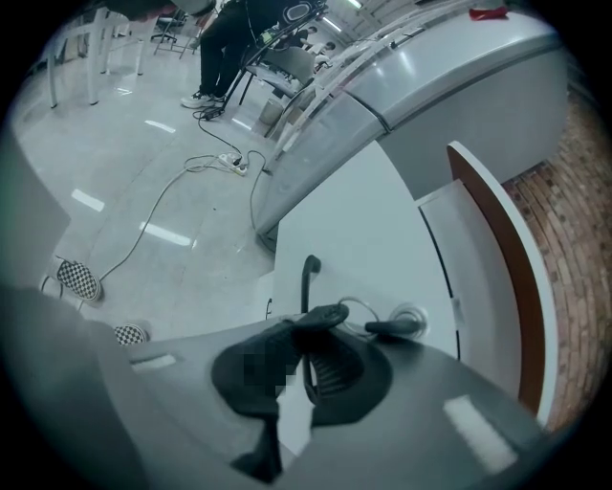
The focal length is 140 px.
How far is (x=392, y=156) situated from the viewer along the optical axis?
1.059ft

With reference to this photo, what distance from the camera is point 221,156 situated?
731 mm

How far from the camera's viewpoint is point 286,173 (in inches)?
23.52

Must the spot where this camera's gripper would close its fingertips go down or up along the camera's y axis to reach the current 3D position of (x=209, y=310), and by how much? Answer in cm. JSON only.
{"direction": "down", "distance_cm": 20.1}

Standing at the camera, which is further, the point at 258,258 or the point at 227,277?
the point at 258,258

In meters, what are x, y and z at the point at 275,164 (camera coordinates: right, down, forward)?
(-0.203, -0.553, 0.907)

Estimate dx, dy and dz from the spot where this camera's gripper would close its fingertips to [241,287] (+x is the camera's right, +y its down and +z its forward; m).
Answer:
(-0.271, 0.133, 0.479)

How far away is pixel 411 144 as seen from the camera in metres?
0.280

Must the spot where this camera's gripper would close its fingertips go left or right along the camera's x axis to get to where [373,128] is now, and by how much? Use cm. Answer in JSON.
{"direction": "right", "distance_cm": 16.3}

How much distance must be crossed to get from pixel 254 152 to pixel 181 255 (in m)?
0.900

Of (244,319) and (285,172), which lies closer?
(244,319)

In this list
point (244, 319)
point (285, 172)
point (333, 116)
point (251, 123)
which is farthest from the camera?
point (251, 123)

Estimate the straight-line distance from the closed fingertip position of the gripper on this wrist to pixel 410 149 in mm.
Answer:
462

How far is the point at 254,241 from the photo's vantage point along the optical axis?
71.4 centimetres

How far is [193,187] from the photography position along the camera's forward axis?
0.589m

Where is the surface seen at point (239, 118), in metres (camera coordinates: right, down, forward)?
(-0.612, -1.177, 1.020)

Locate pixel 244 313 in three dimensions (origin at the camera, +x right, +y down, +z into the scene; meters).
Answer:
(-0.256, 0.288, 0.549)

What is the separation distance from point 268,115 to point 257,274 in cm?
151.1

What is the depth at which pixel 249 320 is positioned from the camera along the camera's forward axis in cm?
54.7

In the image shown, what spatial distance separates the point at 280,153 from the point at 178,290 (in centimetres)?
93.3

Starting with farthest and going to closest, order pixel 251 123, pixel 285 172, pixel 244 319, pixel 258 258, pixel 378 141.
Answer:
pixel 251 123
pixel 258 258
pixel 285 172
pixel 244 319
pixel 378 141

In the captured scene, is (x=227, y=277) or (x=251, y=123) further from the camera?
(x=251, y=123)

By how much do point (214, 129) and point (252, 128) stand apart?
1.305 ft

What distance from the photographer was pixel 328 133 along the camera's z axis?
1.281 ft

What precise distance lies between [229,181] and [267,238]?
40.8 cm

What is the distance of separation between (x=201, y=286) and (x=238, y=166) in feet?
2.342

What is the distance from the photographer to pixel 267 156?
1040 millimetres
